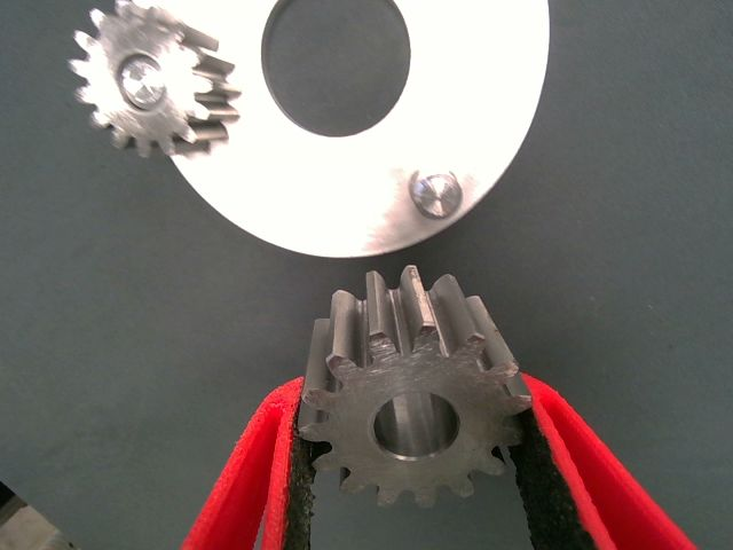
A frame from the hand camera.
Width of the small silvery-grey toothed metal gear at x=414, y=390 greater than 1.1 inches? True or false?
Answer:
True
Compare the small silvery-grey toothed metal gear at x=414, y=390 with the disc: which one is closer to the camera?
Answer:
The small silvery-grey toothed metal gear
